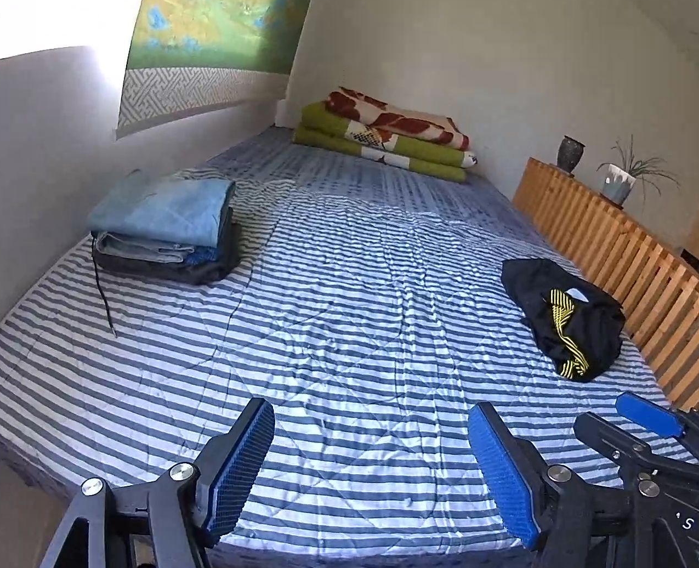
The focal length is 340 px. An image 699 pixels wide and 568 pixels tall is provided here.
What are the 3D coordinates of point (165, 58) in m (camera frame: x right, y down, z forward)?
(-0.427, -0.523, 0.564)

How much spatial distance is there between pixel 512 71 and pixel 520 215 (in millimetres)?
926

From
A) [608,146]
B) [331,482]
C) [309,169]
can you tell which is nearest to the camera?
[331,482]

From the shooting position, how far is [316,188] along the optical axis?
102.0 centimetres

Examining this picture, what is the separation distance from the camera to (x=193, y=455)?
0.296 metres

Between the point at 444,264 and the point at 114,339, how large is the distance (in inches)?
25.76

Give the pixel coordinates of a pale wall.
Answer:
[30,170]

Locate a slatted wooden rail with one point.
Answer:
(638, 268)

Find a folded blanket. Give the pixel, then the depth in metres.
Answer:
(386, 137), 1.440 metres

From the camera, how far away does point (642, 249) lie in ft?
2.275

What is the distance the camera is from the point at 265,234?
2.286 feet

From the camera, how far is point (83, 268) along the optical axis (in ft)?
1.616

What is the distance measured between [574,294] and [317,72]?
171.6cm

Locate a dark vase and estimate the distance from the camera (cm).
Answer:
(571,152), 123.1 cm

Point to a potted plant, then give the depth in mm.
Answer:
(623, 176), 895 mm

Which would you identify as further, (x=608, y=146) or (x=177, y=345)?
(x=608, y=146)

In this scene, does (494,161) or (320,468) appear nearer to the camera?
(320,468)

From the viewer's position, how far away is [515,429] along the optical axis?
1.308ft

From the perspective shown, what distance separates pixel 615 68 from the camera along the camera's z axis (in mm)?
1294

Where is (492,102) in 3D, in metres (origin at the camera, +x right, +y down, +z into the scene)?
(0.783, -1.051, 1.607)

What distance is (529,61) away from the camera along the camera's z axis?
1427 millimetres

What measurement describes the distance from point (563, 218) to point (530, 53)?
1130 mm
